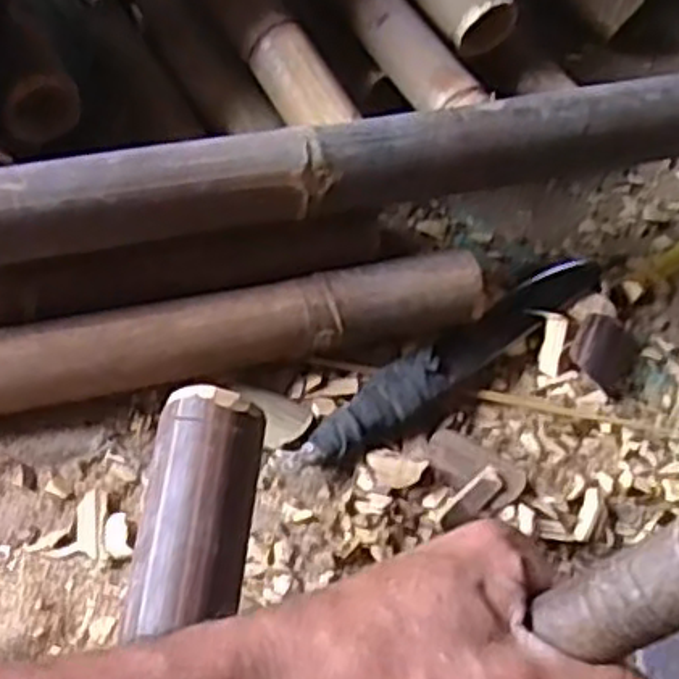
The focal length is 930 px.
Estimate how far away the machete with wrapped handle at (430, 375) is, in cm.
62.5
